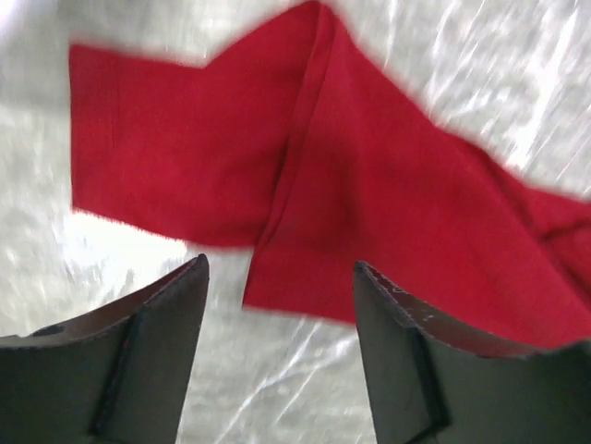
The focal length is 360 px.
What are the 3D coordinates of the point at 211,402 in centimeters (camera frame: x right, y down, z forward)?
(-6.2, 13.3, 26.7)

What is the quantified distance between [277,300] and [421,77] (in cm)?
17.8

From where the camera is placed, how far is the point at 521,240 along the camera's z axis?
0.905 feet

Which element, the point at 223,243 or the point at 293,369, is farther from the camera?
the point at 293,369

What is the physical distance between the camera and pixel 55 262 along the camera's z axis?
0.733ft

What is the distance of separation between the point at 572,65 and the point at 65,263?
364 millimetres

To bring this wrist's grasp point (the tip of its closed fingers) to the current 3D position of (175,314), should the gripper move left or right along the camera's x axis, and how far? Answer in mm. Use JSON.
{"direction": "left", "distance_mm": 31}

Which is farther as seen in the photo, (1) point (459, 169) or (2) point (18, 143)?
(1) point (459, 169)

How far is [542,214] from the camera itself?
10.74 inches

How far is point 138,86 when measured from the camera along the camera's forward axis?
0.680 ft

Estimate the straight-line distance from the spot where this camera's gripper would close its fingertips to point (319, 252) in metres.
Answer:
0.10

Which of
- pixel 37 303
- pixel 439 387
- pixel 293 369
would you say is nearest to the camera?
pixel 439 387

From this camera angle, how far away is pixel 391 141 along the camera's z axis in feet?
0.78

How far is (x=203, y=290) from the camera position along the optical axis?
144mm

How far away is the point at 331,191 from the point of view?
241 mm

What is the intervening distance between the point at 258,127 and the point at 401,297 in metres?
0.15

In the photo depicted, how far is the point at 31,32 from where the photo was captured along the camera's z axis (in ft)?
0.63

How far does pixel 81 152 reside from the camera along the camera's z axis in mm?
211

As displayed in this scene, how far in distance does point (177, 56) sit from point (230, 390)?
22.9 cm

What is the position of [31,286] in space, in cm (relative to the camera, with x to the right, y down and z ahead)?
(-16.5, 3.9, 22.5)

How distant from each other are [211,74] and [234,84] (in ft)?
0.04

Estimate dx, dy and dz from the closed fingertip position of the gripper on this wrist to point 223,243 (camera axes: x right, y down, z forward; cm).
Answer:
(-4.0, -0.5, 8.9)

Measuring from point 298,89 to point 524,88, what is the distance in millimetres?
159

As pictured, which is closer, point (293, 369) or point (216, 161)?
point (216, 161)

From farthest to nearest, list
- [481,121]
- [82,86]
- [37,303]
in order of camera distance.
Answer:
1. [481,121]
2. [37,303]
3. [82,86]

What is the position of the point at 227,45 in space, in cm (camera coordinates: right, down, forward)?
(-3.9, -10.4, 21.0)

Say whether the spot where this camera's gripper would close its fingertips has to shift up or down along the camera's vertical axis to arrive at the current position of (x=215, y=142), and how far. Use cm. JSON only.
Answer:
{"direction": "up", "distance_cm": 6.8}
